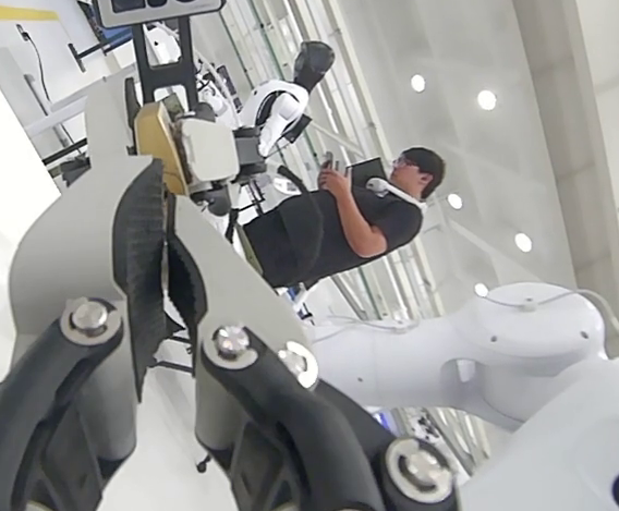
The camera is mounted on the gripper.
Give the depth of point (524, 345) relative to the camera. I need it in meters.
Roughly 0.5 m.

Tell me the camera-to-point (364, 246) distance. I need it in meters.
2.4 m.

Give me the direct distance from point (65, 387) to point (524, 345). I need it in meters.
Estimated: 0.5 m.

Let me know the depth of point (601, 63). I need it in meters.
Around 3.7 m.

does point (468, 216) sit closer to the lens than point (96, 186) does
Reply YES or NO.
NO

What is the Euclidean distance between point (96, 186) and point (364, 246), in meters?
Roughly 2.3 m in a straight line.

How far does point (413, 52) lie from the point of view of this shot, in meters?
Estimated at 5.4 m.

